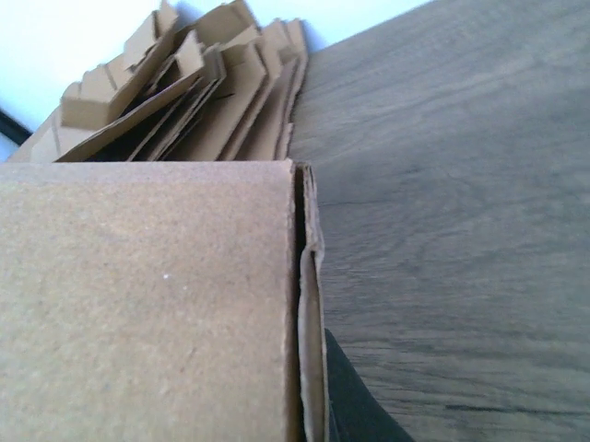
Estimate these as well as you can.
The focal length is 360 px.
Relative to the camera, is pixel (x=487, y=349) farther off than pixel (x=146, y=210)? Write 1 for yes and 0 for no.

1

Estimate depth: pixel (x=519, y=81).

about 26.0 centimeters

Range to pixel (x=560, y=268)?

about 17.8 centimeters

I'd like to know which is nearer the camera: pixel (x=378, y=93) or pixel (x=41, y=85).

pixel (x=378, y=93)

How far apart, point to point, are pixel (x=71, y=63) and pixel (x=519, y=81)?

about 61.5 centimeters

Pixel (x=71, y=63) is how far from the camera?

about 56.2 centimeters

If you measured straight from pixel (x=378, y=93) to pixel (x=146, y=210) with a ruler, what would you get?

about 31.4 centimeters

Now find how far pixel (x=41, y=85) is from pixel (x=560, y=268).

about 75.0 centimeters

